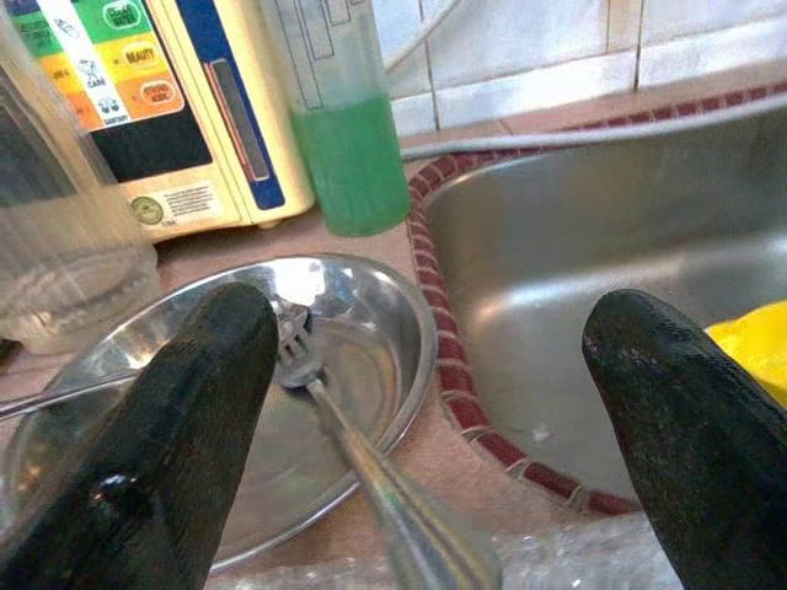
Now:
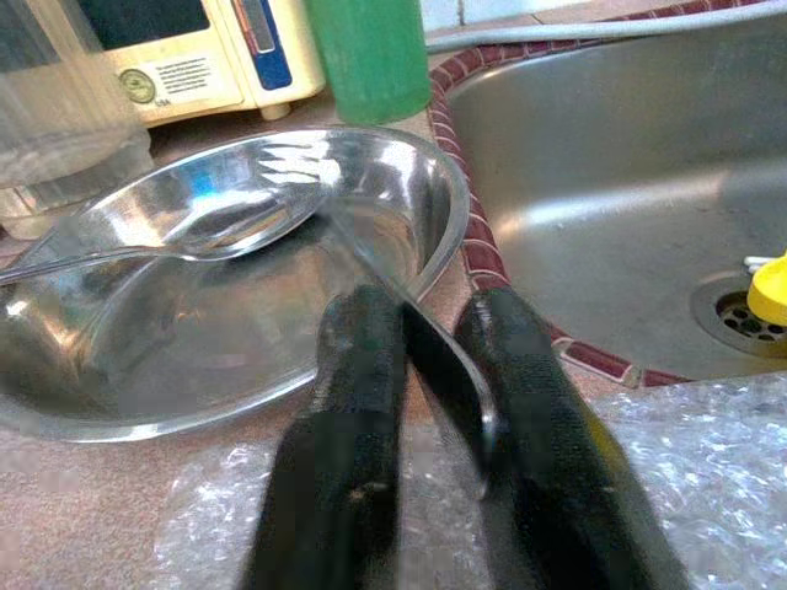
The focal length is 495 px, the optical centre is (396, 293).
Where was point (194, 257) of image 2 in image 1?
hidden
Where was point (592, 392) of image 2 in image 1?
[543, 515]
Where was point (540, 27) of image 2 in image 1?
[505, 137]
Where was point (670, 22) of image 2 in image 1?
[620, 131]
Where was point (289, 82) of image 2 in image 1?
[282, 203]
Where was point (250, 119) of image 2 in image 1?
[248, 231]
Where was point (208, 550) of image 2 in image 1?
out of view
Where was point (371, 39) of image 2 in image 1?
[354, 168]
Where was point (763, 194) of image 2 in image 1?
[720, 273]
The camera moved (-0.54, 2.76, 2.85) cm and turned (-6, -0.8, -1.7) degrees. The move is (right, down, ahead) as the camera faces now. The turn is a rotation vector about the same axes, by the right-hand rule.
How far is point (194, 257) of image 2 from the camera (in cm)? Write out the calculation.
Match in image 1: hidden, so can't triangulate
Depth by eye ≈ 21.6 cm
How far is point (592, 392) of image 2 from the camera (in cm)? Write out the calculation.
Match in image 1: (543, 515)
Lens distortion: small
Without the rotation = (543, 515) rotated by (6, 0.8, 1.7) degrees = (539, 460)
Shift in y = 460 - 392 = 68 px
Pixels from centre = 460 - 293 = 167 px
Depth = (focal length × move down - pixels from centre × move ahead) / shift = (495 × 2.76 - 167 × 2.85) / 68 = (1366.2 - 475.95) / 68 = 890.25 / 68 = 13.1 cm
